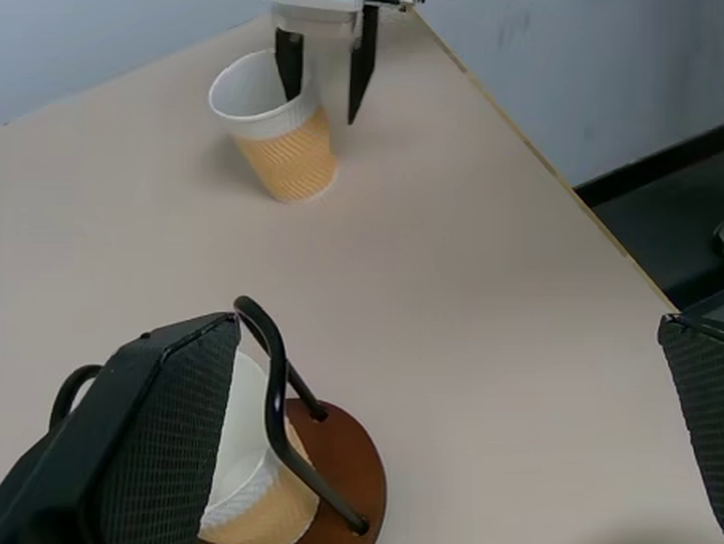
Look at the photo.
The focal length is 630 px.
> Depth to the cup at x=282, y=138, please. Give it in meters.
0.393 meters
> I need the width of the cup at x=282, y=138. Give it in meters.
0.059 meters
